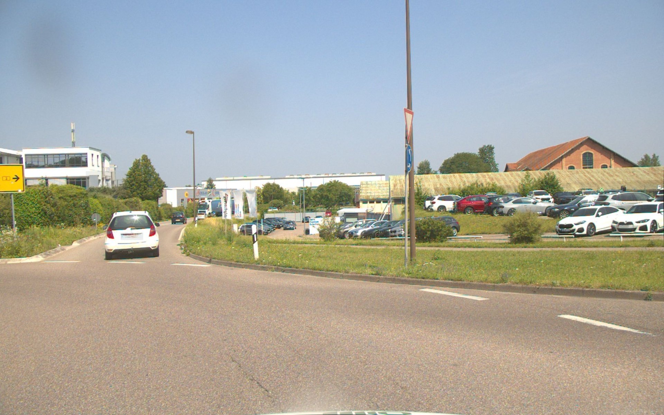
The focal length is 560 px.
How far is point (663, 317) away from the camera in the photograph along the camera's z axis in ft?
24.8

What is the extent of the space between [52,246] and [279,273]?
49.1 feet

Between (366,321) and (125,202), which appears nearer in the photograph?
(366,321)

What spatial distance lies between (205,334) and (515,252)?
13978mm

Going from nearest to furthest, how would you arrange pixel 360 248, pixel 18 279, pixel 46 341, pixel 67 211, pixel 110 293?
pixel 46 341 → pixel 110 293 → pixel 18 279 → pixel 360 248 → pixel 67 211

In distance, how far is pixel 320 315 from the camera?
26.5 feet

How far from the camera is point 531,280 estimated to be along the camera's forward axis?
1016 centimetres

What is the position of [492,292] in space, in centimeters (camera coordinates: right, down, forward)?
(278, 150, 999)

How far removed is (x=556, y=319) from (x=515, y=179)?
7472 cm

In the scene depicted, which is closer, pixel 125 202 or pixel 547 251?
pixel 547 251

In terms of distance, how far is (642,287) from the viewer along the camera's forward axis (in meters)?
9.32

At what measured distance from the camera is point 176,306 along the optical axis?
9303 mm

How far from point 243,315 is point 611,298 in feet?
19.4

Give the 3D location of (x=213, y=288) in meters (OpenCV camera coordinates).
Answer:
(-2.51, 1.63, 11.31)

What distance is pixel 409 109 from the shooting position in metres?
12.6

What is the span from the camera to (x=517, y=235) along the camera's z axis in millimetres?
23278

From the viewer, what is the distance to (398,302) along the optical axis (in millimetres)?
8981

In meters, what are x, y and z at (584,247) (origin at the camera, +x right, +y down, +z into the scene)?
(9.19, 1.51, 20.71)

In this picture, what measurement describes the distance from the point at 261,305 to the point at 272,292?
1205 millimetres

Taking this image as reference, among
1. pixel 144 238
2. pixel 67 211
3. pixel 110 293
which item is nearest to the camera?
pixel 110 293

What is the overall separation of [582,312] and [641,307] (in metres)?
1.06

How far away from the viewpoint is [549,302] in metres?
8.87

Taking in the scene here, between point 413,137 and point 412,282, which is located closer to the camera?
point 412,282
